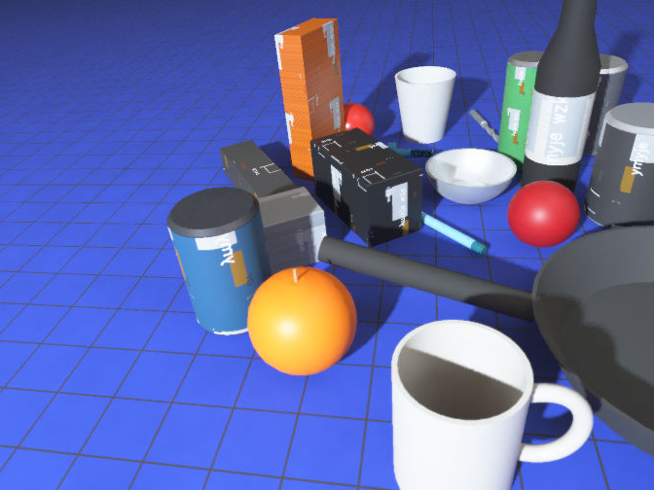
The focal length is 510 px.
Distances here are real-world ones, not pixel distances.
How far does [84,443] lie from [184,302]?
15.3 centimetres

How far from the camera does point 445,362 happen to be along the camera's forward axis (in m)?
0.319

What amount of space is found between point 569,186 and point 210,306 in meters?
0.417

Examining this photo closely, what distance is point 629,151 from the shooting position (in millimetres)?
468

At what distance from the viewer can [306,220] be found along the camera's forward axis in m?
0.486

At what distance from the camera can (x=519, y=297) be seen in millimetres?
383

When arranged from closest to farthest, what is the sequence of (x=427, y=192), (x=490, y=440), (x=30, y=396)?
(x=490, y=440) → (x=30, y=396) → (x=427, y=192)

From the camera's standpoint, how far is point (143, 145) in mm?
818

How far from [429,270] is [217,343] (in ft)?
0.618

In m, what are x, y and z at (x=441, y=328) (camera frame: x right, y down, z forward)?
(0.068, 0.049, 0.302)

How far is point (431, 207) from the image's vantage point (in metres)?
0.585

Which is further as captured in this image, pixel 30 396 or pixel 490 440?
pixel 30 396

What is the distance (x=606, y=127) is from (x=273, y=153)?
1.420ft

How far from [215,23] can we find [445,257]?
137.6 centimetres

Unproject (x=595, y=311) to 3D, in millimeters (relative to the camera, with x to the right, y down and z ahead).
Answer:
(221, 55, 421)

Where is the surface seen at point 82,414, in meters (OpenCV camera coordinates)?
(-0.185, 0.128, 0.385)

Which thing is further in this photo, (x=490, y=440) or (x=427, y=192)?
(x=427, y=192)

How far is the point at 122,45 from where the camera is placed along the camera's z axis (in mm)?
1458

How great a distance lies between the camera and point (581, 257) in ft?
1.428

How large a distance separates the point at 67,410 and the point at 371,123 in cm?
50.9

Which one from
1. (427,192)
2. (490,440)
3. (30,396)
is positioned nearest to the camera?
(490,440)

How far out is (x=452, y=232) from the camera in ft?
1.720
